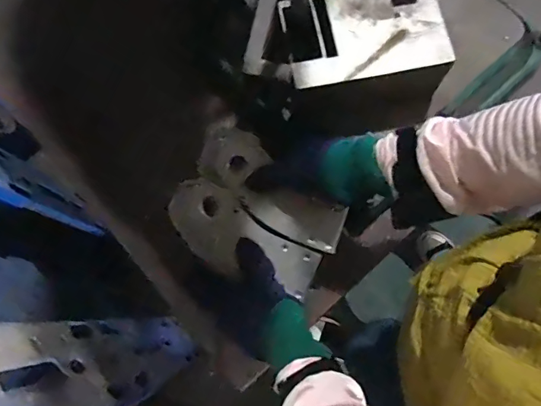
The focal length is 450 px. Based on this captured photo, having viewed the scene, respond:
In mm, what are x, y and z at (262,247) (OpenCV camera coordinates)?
(-9, 51, 518)

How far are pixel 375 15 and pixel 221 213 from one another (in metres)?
0.291

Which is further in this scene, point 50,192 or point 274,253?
point 50,192

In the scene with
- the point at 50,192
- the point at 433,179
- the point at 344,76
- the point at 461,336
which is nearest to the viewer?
the point at 461,336

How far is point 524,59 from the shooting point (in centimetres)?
60.6

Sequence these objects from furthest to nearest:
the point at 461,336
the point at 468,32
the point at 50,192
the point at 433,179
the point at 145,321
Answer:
1. the point at 145,321
2. the point at 50,192
3. the point at 468,32
4. the point at 433,179
5. the point at 461,336

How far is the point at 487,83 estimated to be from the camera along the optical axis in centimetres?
62.1

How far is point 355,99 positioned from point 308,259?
0.721 feet

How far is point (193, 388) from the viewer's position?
1.244 meters

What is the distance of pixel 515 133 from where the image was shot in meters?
0.379

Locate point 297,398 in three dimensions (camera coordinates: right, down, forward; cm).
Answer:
(2.4, 17.6, 40.5)

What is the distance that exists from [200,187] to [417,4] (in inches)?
12.93

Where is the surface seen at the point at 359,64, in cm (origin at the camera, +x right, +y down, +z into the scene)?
(10.1, -15.6, 51.1)

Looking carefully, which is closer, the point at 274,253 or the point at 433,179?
the point at 433,179

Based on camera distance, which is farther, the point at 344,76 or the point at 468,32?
the point at 468,32

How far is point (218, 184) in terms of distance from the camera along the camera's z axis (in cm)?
52.3

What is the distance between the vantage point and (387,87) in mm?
567

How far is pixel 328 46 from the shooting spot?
513 millimetres

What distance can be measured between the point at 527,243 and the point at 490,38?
35.1cm

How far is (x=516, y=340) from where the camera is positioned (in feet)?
0.820

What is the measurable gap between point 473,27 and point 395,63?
183 mm

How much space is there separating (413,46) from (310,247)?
0.258 meters

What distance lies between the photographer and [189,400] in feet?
4.043
